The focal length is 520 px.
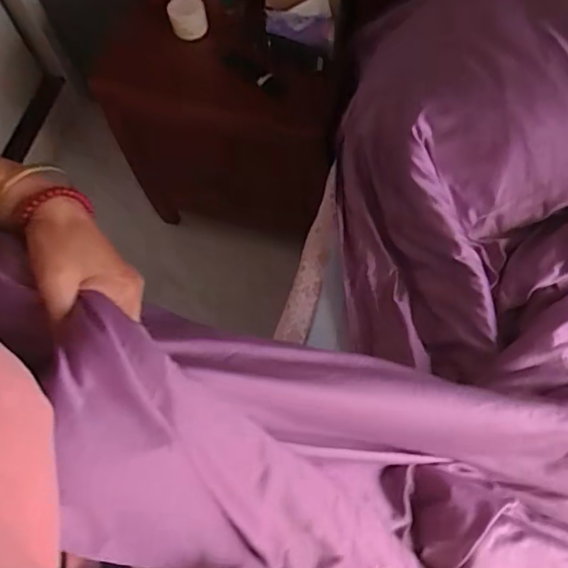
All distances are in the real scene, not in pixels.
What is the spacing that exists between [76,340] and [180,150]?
1.007 metres

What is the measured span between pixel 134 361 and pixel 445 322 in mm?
581

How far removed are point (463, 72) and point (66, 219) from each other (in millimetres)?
743

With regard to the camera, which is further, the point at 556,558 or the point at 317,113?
the point at 317,113

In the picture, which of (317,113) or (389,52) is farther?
(317,113)

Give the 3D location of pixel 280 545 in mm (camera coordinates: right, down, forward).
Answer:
(-4, 245, 461)

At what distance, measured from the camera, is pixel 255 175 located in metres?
1.295

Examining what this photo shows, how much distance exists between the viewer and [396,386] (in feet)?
1.660

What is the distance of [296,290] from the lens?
94.6 centimetres

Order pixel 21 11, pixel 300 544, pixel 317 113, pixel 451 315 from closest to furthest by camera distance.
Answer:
pixel 300 544 < pixel 451 315 < pixel 317 113 < pixel 21 11

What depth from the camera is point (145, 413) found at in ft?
1.183

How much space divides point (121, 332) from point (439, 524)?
0.418 meters

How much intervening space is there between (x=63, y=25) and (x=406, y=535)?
1.607 meters

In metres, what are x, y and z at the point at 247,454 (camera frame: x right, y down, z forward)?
(-0.029, 0.137, 0.408)

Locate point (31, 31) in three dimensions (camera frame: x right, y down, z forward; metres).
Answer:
(-0.681, -0.673, 1.663)

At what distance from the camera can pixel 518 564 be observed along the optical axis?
53.7 cm

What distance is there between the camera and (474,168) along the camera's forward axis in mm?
802

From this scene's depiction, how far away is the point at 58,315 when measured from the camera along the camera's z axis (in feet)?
1.221

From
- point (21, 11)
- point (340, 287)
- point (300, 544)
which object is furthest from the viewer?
point (21, 11)

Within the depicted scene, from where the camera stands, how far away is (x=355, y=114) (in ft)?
3.709

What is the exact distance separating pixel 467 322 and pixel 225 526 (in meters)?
0.520

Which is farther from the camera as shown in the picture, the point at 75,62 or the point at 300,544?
the point at 75,62

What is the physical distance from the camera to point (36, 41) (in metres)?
1.680
